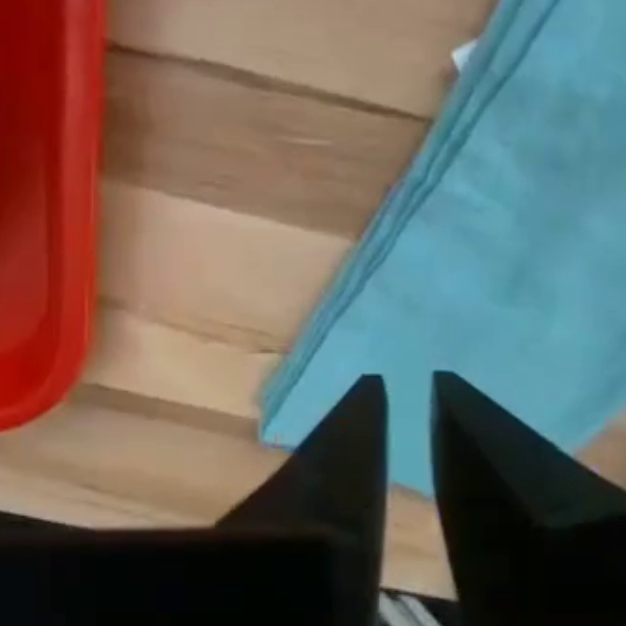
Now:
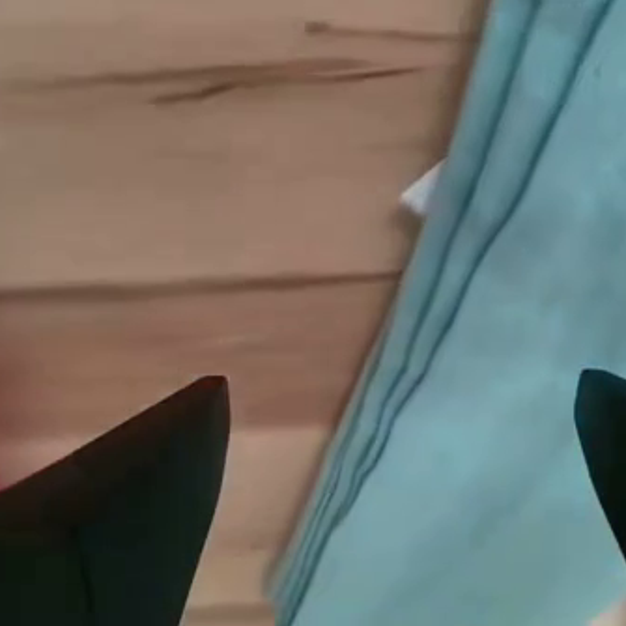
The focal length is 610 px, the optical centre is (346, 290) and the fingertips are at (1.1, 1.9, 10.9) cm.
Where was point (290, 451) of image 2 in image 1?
[324, 251]
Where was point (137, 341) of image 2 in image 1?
[252, 122]
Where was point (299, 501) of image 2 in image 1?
[312, 305]
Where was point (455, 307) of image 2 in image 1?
[465, 136]
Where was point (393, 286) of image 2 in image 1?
[425, 129]
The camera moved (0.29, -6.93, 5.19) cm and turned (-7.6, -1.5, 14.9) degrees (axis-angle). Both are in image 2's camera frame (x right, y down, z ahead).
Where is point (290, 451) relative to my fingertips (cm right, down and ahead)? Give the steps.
In image 1: (324, 251)
Lens distortion: small
Corrected for the turn = (324, 251) rotated by (7.6, 1.5, -14.9) degrees = (320, 175)
Shift in y = 175 − 451 = -276 px
Pixels from centre = 175 − 290 = -115 px
Depth = (focal length × move down − pixels from centre × move ahead) ÷ shift = (610 × (-6.93) − (-115) × 5.19) ÷ (-276) = (-4227.3 − (-596.85)) ÷ (-276) = -3630.45 ÷ (-276) = 13.2 cm
Right of the camera = (x − centre x) × depth ÷ focal length = (290 − 346) × 13.2 ÷ 610 = -1.2 cm
Down from the camera = (y − centre y) × depth ÷ focal length = (451 − 290) × 13.2 ÷ 610 = 3.5 cm
From the fingertips = (right, down, depth) − fingertips = (-1.2, 3.5, 13.2) − (1.1, 1.9, 10.9) = (-2.3, 1.6, 2.3) cm
Between the fingers? no
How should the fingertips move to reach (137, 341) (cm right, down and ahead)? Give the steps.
In image 1: (252, 122)
Lens distortion: small
Corrected for the turn = (252, 122) rotated by (7.6, 1.5, -14.9) degrees = (212, 63)
Shift in y = 63 − 341 = -278 px
Pixels from centre = 63 − 290 = -227 px
Depth = (focal length × move down − pixels from centre × move ahead) ÷ shift = (610 × (-6.93) − (-227) × 5.19) ÷ (-278) = (-4227.3 − (-1178.13)) ÷ (-278) = -3049.17 ÷ (-278) = 11.0 cm
Right of the camera = (x − centre x) × depth ÷ focal length = (137 − 346) × 11.0 ÷ 610 = -3.8 cm
Down from the camera = (y − centre y) × depth ÷ focal length = (341 − 290) × 11.0 ÷ 610 = 0.9 cm
From the fingertips = (right, down, depth) − fingertips = (-3.8, 0.9, 11.0) − (1.1, 1.9, 10.9) = (-4.9, -1.0, 0.1) cm
Between the fingers? maybe
